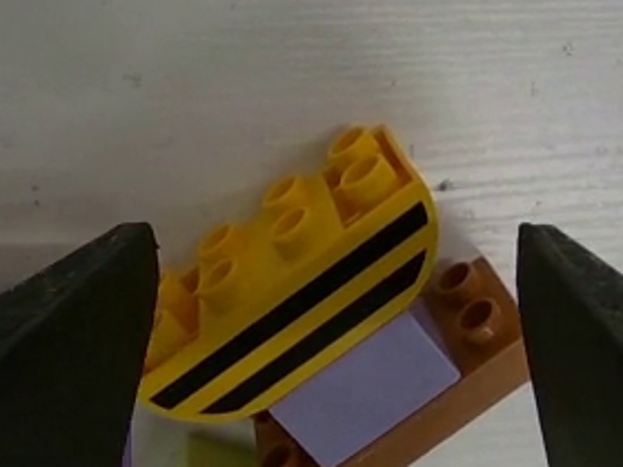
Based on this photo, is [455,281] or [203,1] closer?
[203,1]

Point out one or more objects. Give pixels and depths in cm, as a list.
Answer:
- yellow black-striped curved lego (292, 292): 15.2 cm

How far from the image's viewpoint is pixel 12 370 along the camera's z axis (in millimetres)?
95

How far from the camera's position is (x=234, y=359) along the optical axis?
0.156m

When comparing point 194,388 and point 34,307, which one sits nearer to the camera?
point 34,307

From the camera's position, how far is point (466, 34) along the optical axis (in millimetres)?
168

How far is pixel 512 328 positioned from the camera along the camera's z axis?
0.544 feet

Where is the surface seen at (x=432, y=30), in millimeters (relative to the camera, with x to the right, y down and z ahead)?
(24, -40, 167)

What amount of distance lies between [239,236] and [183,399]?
0.104 feet

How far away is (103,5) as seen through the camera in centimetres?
15.8

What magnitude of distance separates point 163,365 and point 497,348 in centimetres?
6.1

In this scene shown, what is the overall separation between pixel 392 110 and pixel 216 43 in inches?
1.46

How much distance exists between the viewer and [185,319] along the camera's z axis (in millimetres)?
164

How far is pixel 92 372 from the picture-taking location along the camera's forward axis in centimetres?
12.1

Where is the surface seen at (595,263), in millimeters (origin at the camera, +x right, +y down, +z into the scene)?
(39, 4, 120)

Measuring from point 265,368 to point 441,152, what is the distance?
5.7 cm

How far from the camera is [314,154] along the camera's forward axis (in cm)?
17.5

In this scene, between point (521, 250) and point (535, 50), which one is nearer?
point (521, 250)
